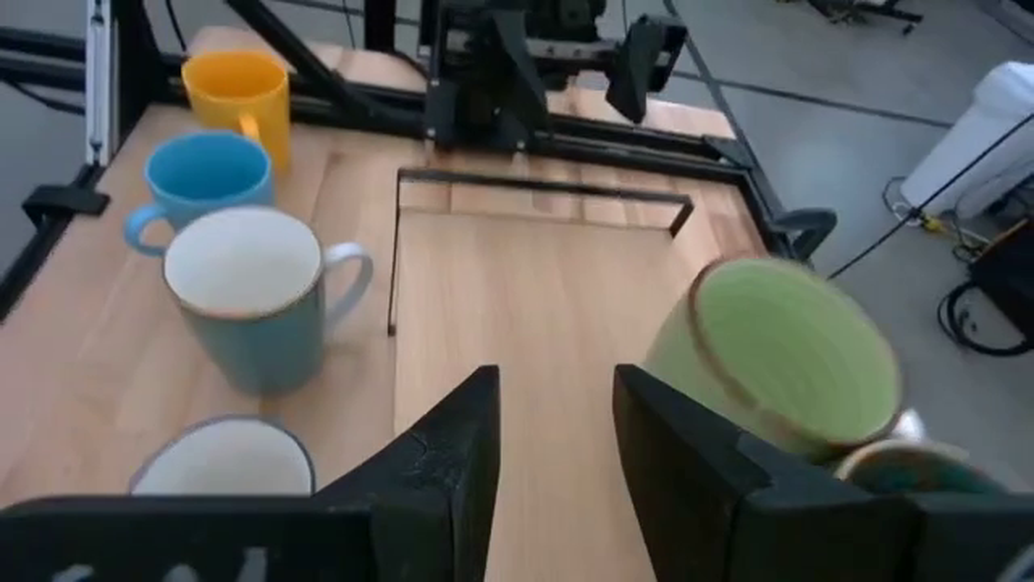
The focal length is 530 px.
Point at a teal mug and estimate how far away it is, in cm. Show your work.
Location: (249, 261)
Endpoints: (213, 359), (296, 219)
Apparent size = √((296 − 213)² + (359 − 219)²) = 163 px
True size ≈ 10.8 cm
Depth = focal length × true size / apparent size = 530 × 10.8 / 163 = 35.1 cm
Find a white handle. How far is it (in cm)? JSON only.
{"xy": [346, 251], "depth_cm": 37.5}
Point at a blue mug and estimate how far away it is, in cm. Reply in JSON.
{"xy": [210, 167], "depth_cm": 43.0}
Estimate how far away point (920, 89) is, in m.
3.365
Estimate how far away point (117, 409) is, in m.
0.370
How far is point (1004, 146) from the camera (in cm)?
211.3
